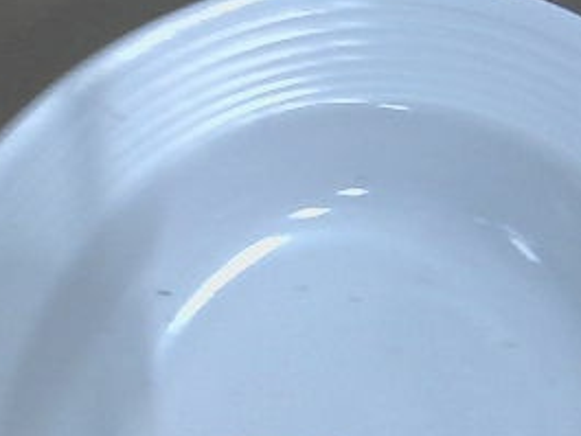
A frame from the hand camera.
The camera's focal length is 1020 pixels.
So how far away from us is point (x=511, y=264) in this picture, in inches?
9.7 in
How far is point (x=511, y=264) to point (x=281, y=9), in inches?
3.2 in
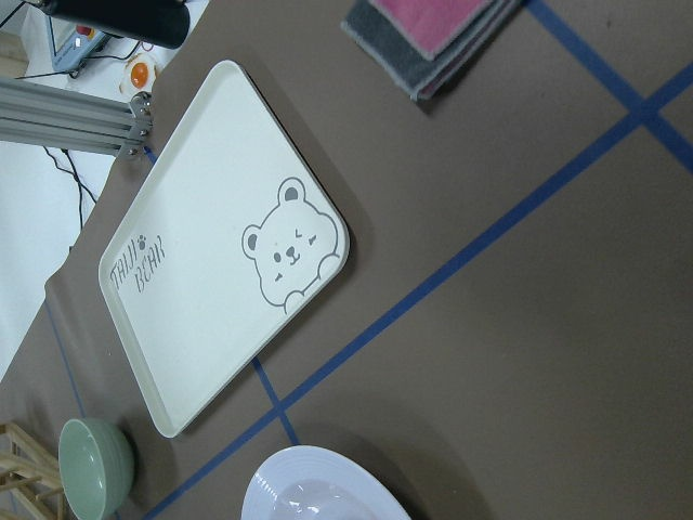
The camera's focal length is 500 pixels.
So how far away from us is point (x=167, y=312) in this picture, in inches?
23.6 in
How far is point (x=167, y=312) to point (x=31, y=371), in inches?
17.9 in
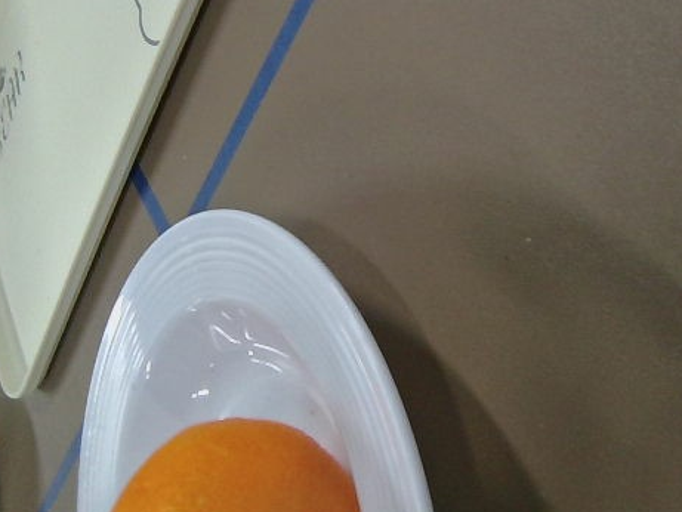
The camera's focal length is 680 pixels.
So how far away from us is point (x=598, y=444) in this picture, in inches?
6.5 in
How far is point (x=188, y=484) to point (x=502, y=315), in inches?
3.6 in
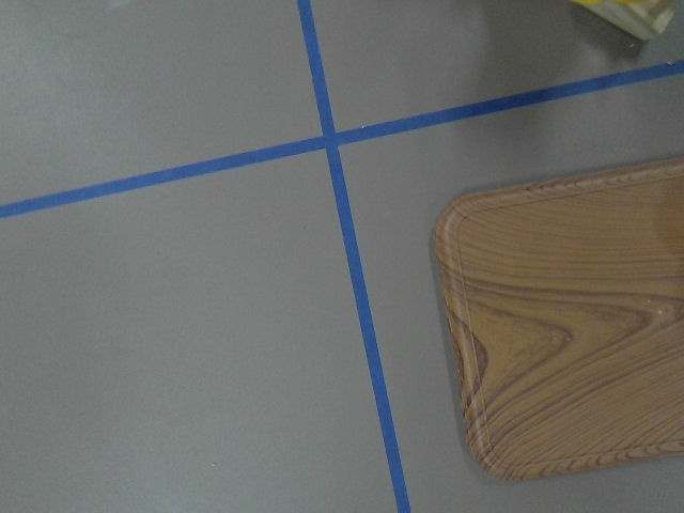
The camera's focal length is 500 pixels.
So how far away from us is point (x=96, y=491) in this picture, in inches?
15.8 in
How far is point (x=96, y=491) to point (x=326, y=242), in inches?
10.9 in
